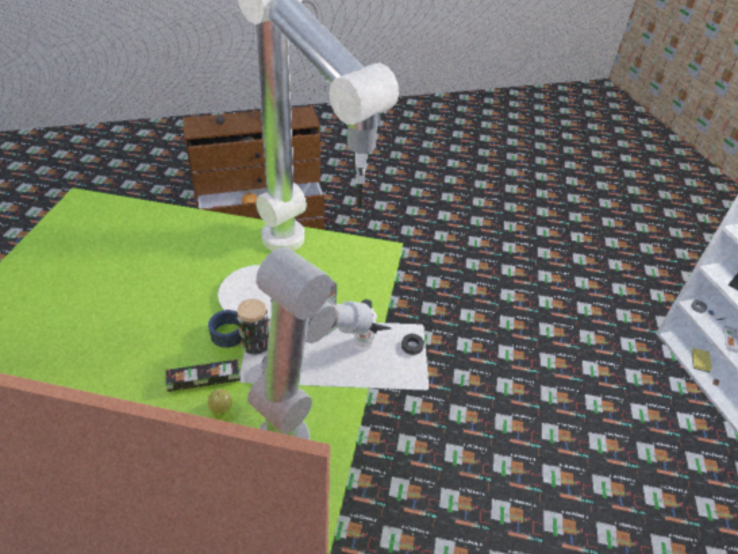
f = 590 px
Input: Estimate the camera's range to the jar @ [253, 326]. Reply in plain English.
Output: Maybe 1.49 m.
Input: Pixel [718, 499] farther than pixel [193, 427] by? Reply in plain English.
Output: Looks like 1.49 m.
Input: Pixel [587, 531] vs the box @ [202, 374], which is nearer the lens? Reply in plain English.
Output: The closer one is the box @ [202, 374].
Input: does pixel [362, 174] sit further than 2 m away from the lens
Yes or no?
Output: No.
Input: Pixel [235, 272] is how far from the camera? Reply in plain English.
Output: Roughly 1.77 m.
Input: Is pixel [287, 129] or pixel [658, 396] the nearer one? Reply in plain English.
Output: Pixel [287, 129] is closest.
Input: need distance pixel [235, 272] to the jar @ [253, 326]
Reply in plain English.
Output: Estimated: 0.33 m.
